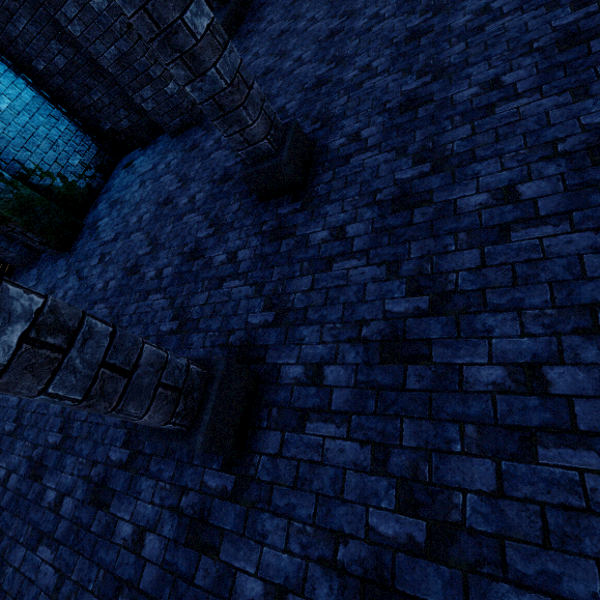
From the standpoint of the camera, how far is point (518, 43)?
3.38m

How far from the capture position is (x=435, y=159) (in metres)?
3.21

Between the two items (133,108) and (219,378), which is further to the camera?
(133,108)

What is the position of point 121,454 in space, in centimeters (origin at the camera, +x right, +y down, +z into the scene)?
(-188, 164, 355)

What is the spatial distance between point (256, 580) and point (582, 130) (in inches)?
161

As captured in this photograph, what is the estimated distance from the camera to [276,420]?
2.75 metres

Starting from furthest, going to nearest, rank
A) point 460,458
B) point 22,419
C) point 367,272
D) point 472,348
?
point 22,419
point 367,272
point 472,348
point 460,458

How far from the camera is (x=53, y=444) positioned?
4332 mm

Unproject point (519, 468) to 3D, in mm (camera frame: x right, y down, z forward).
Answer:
(1211, 931, 1785)

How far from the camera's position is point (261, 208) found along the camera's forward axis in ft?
14.5

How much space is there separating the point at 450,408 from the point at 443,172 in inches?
85.3

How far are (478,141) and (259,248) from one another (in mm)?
2502

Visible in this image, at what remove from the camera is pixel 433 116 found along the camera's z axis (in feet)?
11.6

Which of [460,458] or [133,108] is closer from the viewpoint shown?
[460,458]

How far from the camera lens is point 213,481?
279cm

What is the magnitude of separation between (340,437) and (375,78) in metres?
4.59

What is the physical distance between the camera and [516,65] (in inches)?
128

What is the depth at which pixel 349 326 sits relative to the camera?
2810 mm

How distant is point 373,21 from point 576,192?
4.87 metres

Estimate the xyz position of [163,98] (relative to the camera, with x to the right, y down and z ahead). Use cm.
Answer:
(-285, -420, 705)

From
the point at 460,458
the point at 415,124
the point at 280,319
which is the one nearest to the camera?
the point at 460,458

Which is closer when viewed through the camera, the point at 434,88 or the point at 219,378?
the point at 219,378

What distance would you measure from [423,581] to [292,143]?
4074mm
